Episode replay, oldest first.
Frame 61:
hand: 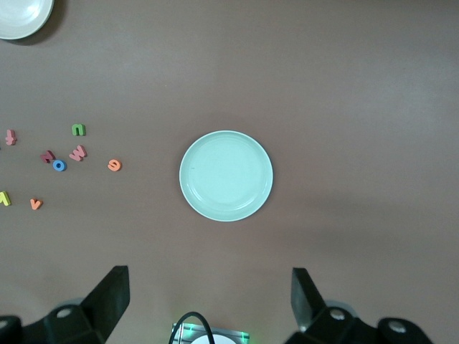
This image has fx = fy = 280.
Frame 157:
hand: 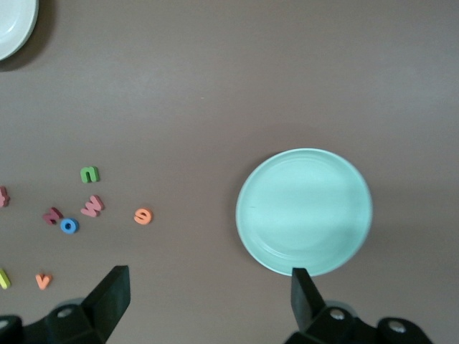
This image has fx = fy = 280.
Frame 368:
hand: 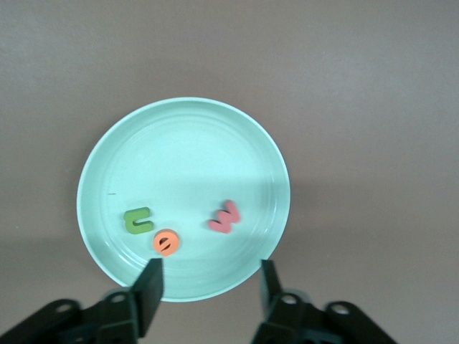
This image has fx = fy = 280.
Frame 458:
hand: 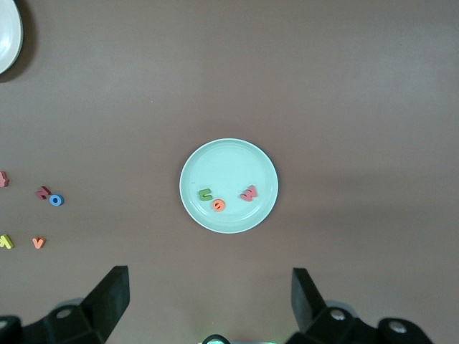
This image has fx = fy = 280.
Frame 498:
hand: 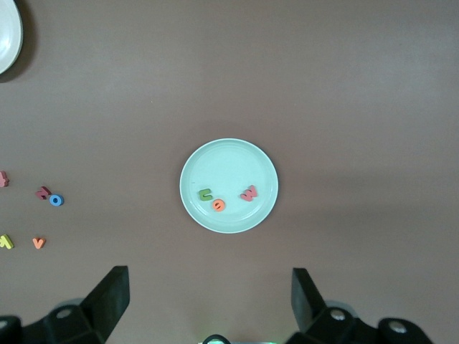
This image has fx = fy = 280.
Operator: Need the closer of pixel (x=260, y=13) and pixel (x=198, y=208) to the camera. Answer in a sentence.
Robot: Between pixel (x=260, y=13) and pixel (x=198, y=208), the one more in the foreground is pixel (x=260, y=13).
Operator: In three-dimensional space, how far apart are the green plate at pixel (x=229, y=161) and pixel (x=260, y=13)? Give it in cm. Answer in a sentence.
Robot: The green plate at pixel (x=229, y=161) and pixel (x=260, y=13) are 28.4 centimetres apart.
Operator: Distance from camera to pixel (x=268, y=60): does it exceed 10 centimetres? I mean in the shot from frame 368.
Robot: Yep.
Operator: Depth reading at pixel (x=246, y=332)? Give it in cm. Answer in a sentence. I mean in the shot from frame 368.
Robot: The range from the camera to pixel (x=246, y=332) is 33.3 centimetres.
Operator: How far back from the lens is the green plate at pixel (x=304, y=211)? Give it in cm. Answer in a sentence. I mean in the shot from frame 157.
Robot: From the lens, the green plate at pixel (x=304, y=211) is about 43.1 centimetres away.
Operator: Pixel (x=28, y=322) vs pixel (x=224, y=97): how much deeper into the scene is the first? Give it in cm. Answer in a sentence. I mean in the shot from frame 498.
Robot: From the viewpoint, pixel (x=28, y=322) is farther than pixel (x=224, y=97) by approximately 12.6 centimetres.
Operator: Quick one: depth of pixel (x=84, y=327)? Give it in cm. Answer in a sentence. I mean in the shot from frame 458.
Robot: Pixel (x=84, y=327) sits 10.1 centimetres from the camera.
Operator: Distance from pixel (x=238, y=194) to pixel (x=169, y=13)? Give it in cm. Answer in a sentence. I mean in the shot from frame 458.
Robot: In the real scene, pixel (x=169, y=13) and pixel (x=238, y=194) are separated by 37.3 centimetres, point to point.
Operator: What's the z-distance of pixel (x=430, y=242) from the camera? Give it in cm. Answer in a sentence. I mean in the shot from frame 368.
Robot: The z-distance from the camera to pixel (x=430, y=242) is 37.8 centimetres.
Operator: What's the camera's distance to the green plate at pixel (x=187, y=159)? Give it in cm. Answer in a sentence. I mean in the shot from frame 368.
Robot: The camera is separated from the green plate at pixel (x=187, y=159) by 27.1 centimetres.
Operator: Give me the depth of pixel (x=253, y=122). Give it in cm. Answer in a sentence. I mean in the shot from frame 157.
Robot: Measured from the camera, pixel (x=253, y=122) is 41.7 centimetres away.
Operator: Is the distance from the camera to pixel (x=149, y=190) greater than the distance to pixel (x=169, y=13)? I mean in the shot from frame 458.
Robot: Yep.
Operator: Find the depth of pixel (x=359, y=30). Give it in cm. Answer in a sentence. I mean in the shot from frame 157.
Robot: Seen from the camera, pixel (x=359, y=30) lies at a depth of 38.9 centimetres.
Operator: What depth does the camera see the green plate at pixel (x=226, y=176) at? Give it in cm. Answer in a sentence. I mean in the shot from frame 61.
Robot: Along the camera's viewing axis, the green plate at pixel (x=226, y=176) is 61.1 centimetres out.
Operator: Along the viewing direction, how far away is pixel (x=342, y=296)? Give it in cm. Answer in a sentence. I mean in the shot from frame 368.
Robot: The distance between the lens and pixel (x=342, y=296) is 35.8 centimetres.
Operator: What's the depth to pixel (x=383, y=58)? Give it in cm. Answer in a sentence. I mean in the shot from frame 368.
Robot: From the look of it, pixel (x=383, y=58) is 31.1 centimetres from the camera.
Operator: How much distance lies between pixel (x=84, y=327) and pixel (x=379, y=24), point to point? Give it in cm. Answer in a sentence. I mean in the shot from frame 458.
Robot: The distance separating pixel (x=84, y=327) and pixel (x=379, y=24) is roughly 62.5 centimetres.
